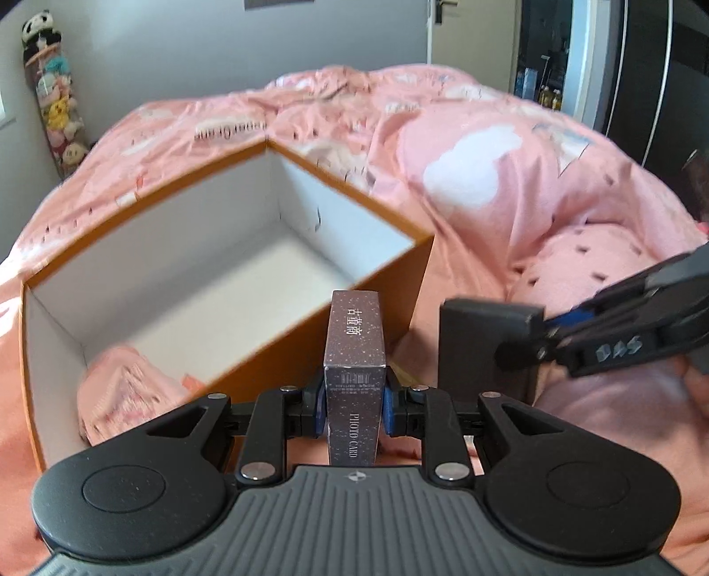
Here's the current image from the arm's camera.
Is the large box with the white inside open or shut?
Open

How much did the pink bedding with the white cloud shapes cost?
I can't tell its price from the photo.

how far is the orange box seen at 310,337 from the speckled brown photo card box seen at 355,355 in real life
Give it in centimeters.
6.6

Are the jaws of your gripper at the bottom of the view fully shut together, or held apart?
Held apart, around a box

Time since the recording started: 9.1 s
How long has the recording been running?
9.1 seconds

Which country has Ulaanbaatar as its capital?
Mongolia

